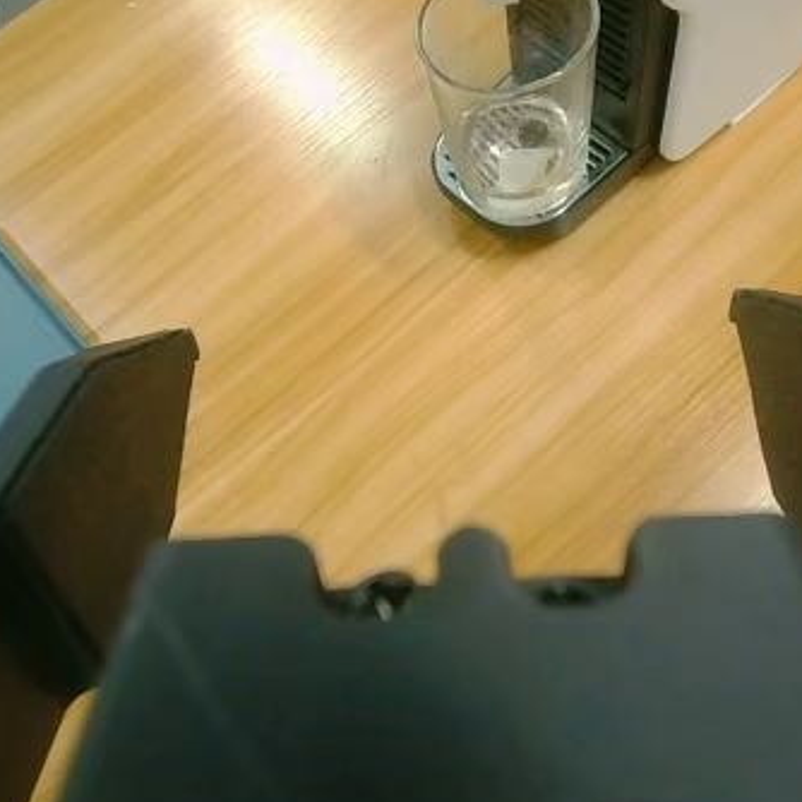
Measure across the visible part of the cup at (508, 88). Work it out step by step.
True size ≈ 6.4 cm
Endpoints: (431, 88), (591, 88)
Apparent size = 591 - 431 = 160 px
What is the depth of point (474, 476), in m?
0.318
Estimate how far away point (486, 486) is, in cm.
31.6
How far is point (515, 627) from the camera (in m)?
0.051
